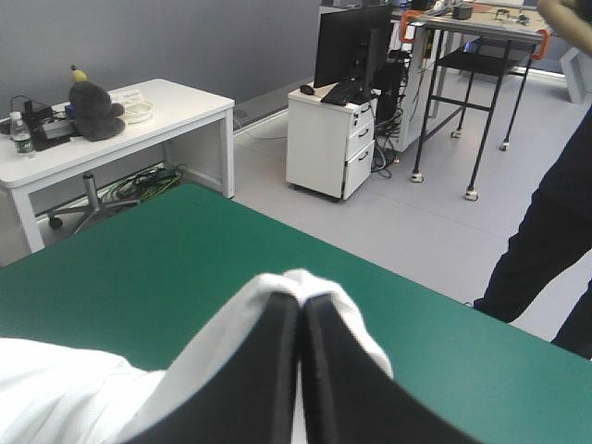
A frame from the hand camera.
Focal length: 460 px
Looking at the white desk at <175, 102> and the spot at <589, 72>, the one further back is the spot at <589, 72>.
Seen from the camera, the drawer cabinet at <328, 138> lies at a depth of 2.50 m.
Of the spot at <52, 61> and the spot at <463, 199>, the more distant from the viewpoint is the spot at <463, 199>.
Seen from the camera, the spot at <118, 94> lies at a depth of 2.23 m.
The distance from the camera to the computer monitor at <351, 42> is 2.52 m.
